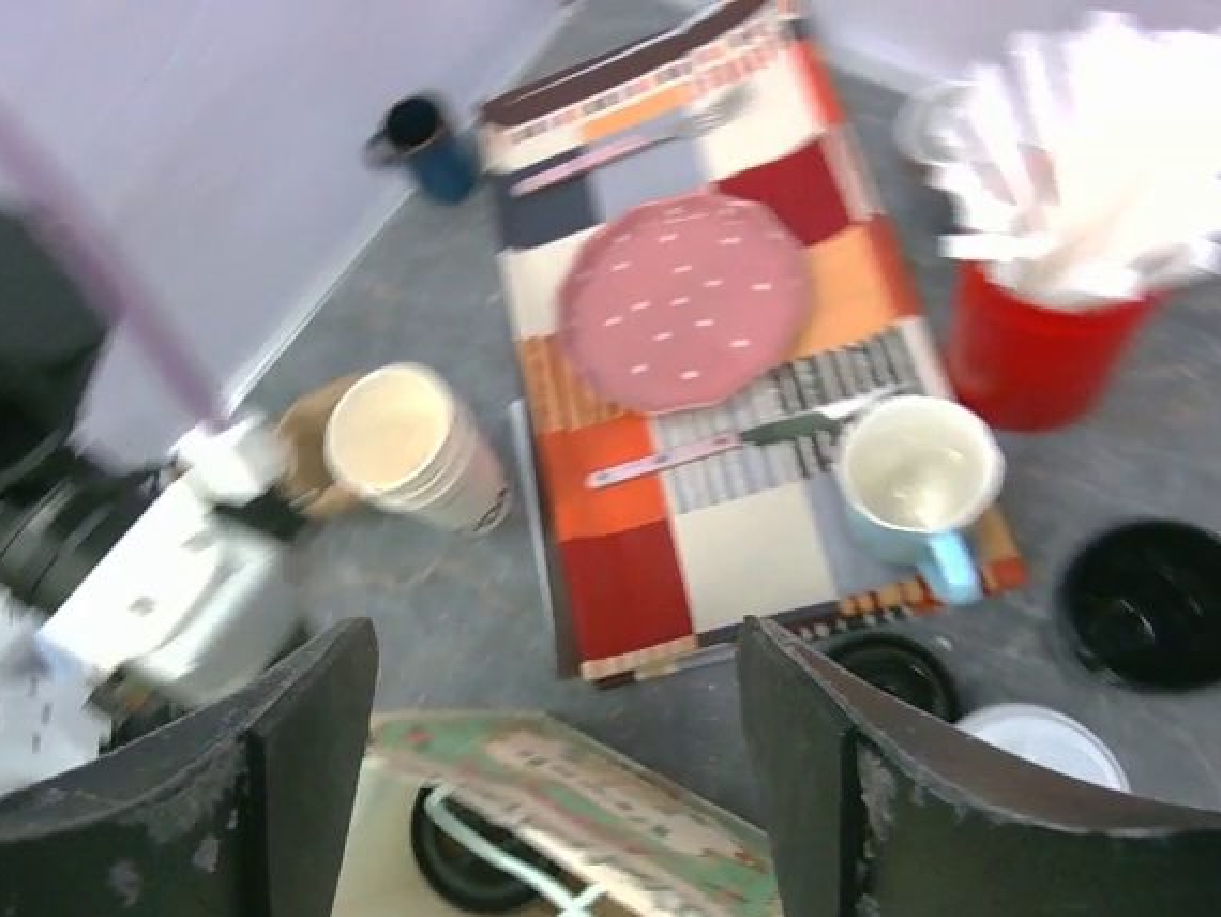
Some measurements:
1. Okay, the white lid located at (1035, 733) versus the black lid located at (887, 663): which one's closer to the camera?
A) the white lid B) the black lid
A
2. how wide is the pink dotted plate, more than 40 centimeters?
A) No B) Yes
A
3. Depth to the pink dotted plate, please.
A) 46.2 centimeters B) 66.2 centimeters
B
